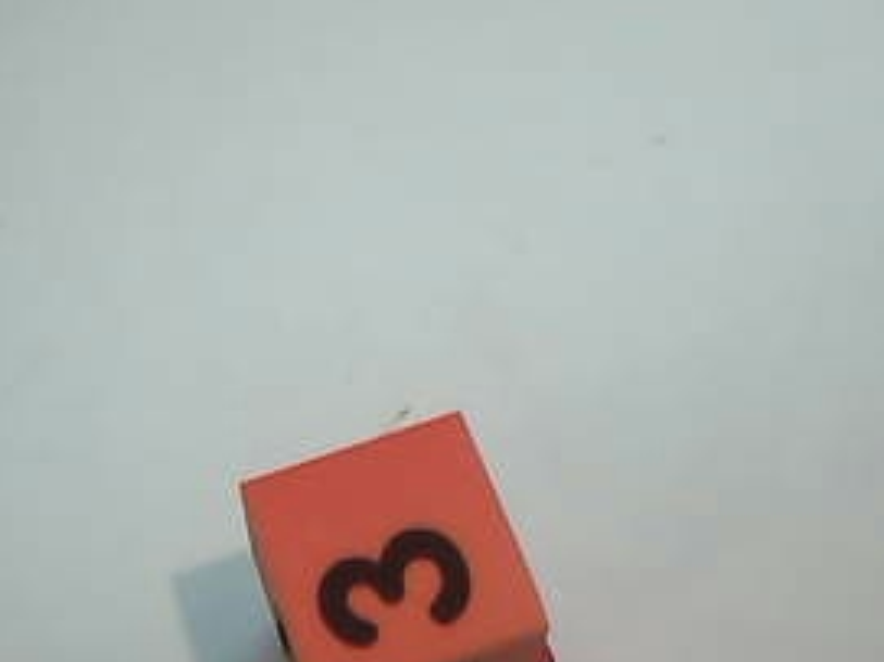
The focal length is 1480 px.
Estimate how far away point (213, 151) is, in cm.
47.4
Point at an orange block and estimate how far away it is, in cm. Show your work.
Location: (389, 562)
Edge pixels: (284, 639), (522, 560)
Apparent size = sqrt((522 - 284)^2 + (639 - 560)^2) = 251 px
Actual size: about 5.1 cm
Distance = focal length * actual size / apparent size = 1480 * 5.1 / 251 = 30.1 cm
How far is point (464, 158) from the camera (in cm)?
47.1
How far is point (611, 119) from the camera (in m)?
0.477
